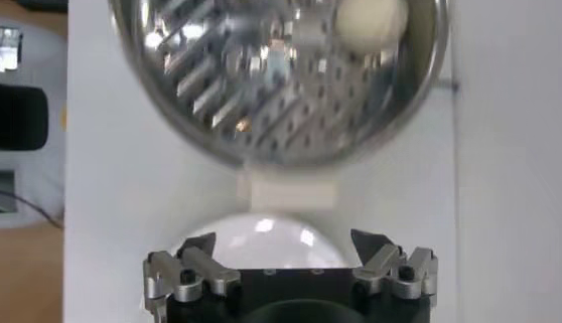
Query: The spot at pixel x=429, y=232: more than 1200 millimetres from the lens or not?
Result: no
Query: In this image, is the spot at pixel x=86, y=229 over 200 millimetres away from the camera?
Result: yes
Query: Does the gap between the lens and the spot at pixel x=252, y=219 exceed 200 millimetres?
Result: yes
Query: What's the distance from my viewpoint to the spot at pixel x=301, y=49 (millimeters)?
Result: 348
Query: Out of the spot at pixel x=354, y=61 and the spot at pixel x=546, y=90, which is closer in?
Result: spot at pixel x=354, y=61
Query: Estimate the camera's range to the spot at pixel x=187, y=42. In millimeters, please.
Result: 326
